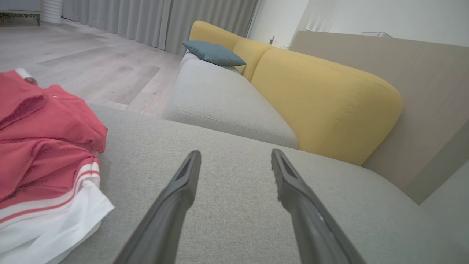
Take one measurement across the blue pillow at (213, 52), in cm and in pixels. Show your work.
True size: about 65.7 cm
Edges: (181, 42), (245, 63)
Apparent size = sqrt((245 - 181)^2 + (63 - 42)^2) = 67 px
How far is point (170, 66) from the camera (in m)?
2.418
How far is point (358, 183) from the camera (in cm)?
49.4
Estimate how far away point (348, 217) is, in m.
0.343
